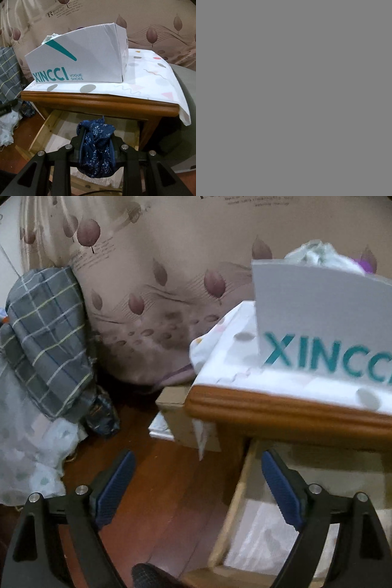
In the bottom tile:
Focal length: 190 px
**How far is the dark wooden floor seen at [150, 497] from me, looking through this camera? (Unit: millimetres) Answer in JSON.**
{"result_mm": 577}

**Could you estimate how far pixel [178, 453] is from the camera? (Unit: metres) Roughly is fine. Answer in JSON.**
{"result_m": 0.71}

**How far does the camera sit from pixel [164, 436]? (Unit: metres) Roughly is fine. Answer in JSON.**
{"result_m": 0.77}

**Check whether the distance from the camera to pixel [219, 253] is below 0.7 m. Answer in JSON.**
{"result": true}

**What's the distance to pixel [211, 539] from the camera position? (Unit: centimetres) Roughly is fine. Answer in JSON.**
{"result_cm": 43}

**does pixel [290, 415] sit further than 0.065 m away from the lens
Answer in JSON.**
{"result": true}

